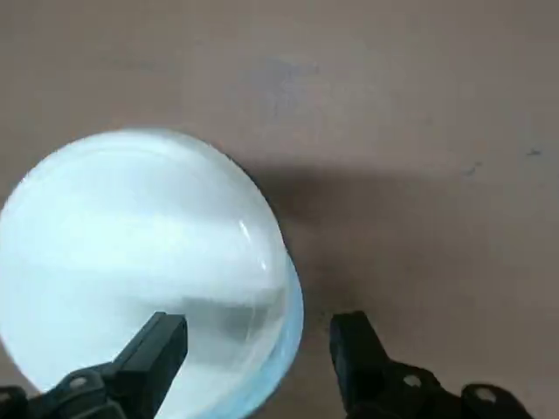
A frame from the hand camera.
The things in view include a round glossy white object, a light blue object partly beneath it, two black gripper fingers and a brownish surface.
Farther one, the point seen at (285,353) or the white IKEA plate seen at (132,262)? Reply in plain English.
Of the two, the point seen at (285,353) and the white IKEA plate seen at (132,262), the farther is the point seen at (285,353).
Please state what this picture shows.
The picture shows a round, glossy white plate-like object overlapping a light blue one on a brownish surface, with two black gripper fingers in the foreground.
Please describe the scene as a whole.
A round, shiny white object rests on a plain brownish surface at the left, with the edge of a light blue object visible beneath it. Two black gripper fingers extend into view from the bottom of the image. A soft shadow falls on the surface to the right of the round object.
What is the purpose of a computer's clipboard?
It temporarily holds copied or cut data so that the data may be pasted elsewhere.
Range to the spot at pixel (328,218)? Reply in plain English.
From the viewpoint of this photo, the spot at pixel (328,218) is 0.210 metres away.
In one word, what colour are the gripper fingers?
Black
